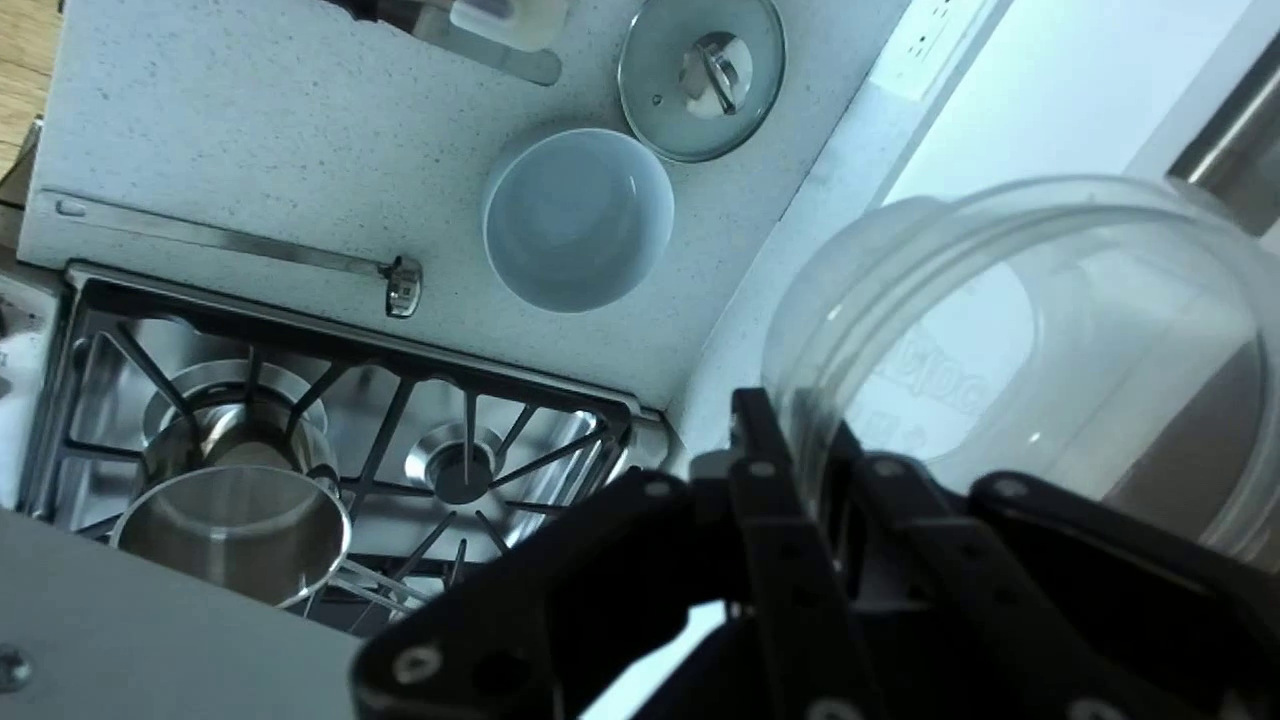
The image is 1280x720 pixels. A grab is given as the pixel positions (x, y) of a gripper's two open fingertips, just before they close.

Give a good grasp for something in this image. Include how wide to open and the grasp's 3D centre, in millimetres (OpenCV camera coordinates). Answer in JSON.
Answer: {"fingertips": [[374, 276], [425, 282]], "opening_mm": 46, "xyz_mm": [-226, -76, 674]}

